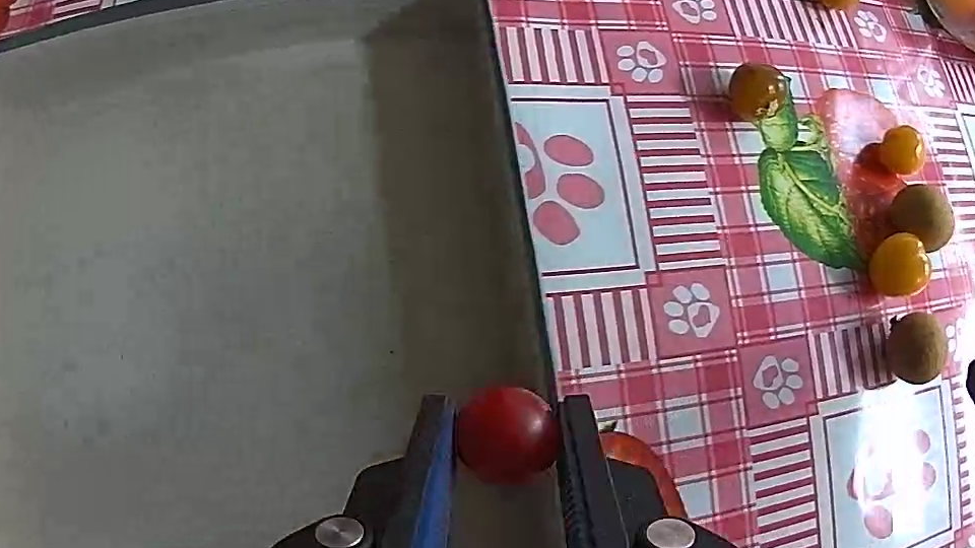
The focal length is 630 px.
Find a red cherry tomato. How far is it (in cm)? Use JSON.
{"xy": [507, 435], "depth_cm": 11.3}
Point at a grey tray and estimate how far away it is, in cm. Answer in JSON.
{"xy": [177, 210], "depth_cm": 18.5}
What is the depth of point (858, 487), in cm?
19.4
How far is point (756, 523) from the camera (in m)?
0.19
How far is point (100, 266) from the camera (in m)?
0.18
